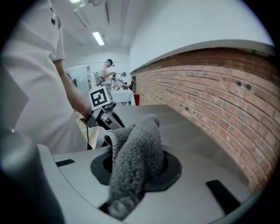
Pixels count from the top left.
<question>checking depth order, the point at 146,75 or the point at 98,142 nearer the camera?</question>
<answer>the point at 98,142</answer>
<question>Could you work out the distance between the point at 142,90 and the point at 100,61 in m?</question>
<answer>3.53 metres</answer>
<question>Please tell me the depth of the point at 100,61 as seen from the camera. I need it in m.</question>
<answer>3.15 metres</answer>
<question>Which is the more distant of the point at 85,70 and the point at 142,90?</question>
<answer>the point at 85,70</answer>
